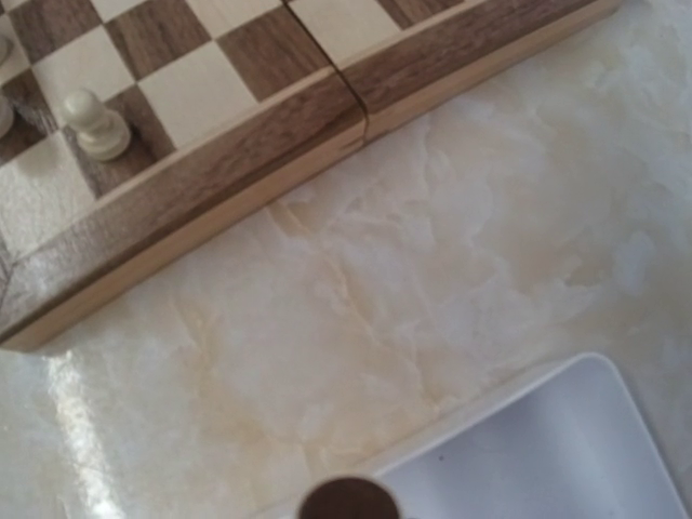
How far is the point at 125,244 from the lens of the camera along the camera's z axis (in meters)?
0.160

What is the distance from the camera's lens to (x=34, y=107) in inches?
6.71

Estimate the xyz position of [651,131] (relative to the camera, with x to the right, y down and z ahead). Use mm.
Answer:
(129, -53, 208)

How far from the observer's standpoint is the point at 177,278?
0.605ft

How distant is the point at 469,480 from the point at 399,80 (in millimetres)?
134

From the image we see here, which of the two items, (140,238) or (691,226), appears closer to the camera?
(140,238)

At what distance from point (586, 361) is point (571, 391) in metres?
0.012

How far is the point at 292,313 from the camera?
0.602 ft

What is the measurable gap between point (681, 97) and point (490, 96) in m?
0.091

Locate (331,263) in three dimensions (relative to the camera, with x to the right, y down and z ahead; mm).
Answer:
(-3, 1, 188)

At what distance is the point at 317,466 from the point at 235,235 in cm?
8.2

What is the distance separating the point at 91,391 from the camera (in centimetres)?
17.3

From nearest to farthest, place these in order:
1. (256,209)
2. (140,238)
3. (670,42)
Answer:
(140,238)
(256,209)
(670,42)

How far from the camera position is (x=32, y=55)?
175 millimetres

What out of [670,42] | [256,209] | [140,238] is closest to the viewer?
[140,238]

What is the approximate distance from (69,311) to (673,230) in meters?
0.222

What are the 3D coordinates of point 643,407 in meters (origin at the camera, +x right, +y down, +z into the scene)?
(0.109, 0.053, 0.181)

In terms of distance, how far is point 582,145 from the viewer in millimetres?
205

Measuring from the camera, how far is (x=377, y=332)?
0.183m

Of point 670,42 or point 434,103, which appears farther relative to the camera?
point 670,42

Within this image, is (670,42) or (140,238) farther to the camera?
(670,42)

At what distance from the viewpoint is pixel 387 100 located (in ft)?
0.577
